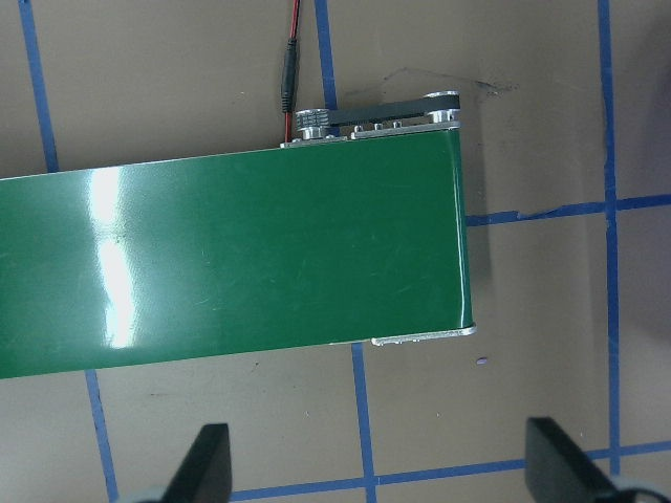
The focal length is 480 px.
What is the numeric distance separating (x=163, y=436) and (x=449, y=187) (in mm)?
346

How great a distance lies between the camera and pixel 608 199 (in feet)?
1.415

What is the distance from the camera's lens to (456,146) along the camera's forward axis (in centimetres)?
35.9

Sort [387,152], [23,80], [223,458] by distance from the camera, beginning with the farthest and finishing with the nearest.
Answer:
[23,80] > [387,152] > [223,458]

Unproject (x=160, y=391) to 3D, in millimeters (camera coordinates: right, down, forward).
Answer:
(-167, 132, 448)

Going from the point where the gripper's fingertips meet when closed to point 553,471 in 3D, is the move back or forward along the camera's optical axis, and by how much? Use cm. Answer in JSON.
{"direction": "back", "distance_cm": 3.2}

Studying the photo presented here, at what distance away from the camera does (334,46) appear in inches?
16.03

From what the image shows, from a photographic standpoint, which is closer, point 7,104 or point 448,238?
point 448,238

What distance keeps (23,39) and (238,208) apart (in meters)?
0.241

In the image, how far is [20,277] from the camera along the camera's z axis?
0.363 metres

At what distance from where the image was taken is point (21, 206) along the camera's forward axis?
0.356 m

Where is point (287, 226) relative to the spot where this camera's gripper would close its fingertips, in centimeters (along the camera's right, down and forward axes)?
(-5.1, -7.6, 20.3)

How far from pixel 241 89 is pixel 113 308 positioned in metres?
0.205

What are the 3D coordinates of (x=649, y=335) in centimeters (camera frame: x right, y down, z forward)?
(28.7, 8.2, 45.1)

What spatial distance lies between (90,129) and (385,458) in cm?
39.9

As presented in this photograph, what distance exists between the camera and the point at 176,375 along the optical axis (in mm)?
446

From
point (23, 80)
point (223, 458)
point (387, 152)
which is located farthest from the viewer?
point (23, 80)

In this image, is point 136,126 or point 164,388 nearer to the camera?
point 136,126

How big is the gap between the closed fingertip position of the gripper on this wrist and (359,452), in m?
0.330

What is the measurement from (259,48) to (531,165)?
0.254 metres

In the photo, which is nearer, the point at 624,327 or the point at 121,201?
the point at 121,201

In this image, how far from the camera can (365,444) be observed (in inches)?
18.10

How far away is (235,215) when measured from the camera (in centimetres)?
36.1

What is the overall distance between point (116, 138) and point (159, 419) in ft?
0.845

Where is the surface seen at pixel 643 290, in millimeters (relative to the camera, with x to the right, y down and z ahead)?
(277, 39, 444)

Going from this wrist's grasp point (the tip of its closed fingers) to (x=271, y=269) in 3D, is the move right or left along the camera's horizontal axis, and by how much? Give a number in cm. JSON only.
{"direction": "left", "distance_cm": 6.4}

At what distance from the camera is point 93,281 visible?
36.5 centimetres
